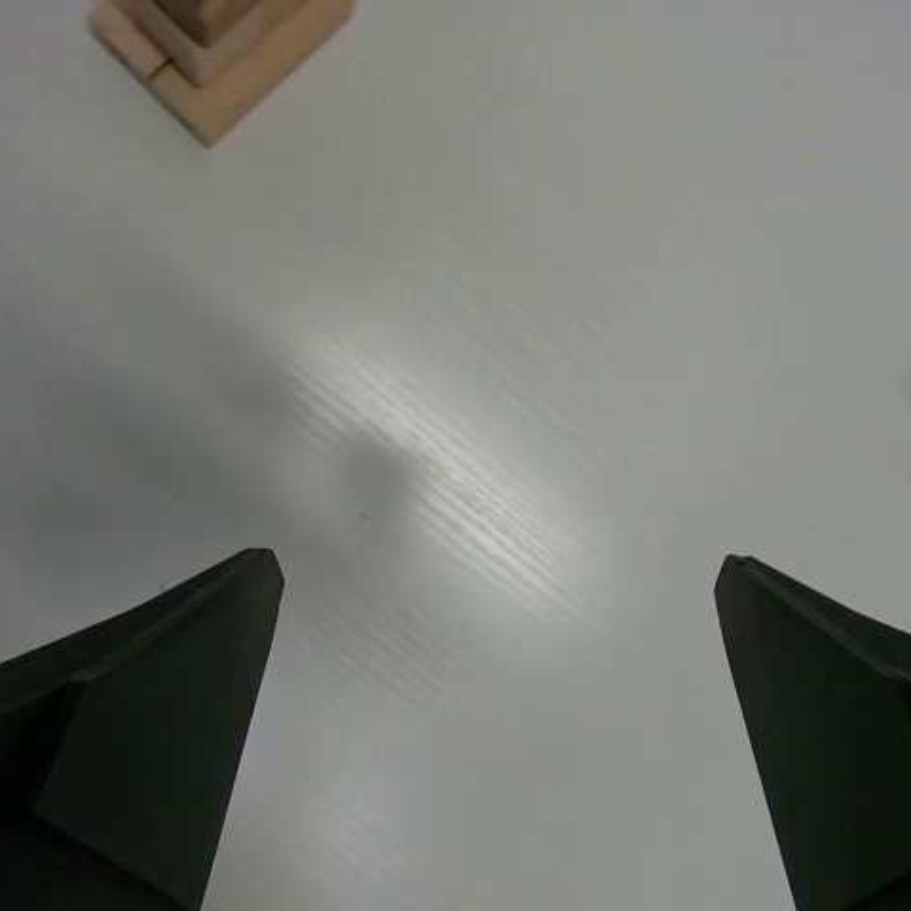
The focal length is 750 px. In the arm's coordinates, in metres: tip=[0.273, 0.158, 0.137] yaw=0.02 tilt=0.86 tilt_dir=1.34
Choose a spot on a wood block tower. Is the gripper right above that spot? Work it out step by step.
Wood block tower: at (211, 57)
Spot straight below the gripper: (386, 507)
Gap right in the picture ≈ -0.060 m
Gap up in the picture ≈ 0.151 m
Picture right, in the arm's axes = (cos(yaw), sin(yaw)) = (cos(0.02), sin(0.02)) = (1.000, 0.020)
Picture up, in the arm's axes = (-sin(yaw), cos(yaw)) = (-0.020, 1.000)
Move = gap right × picture right + gap up × picture up = -0.060 × (1.000, 0.020) + 0.151 × (-0.020, 1.000) = (-0.063, 0.150) m
New position = tip + move = (0.273, 0.158) + (-0.063, 0.150) = (0.210, 0.308) m
Distance to move = √((-0.063)² + 0.150²) = 0.163 m
Lined up (within 0.02 m)? 0.163 ≥ 0.02, so no
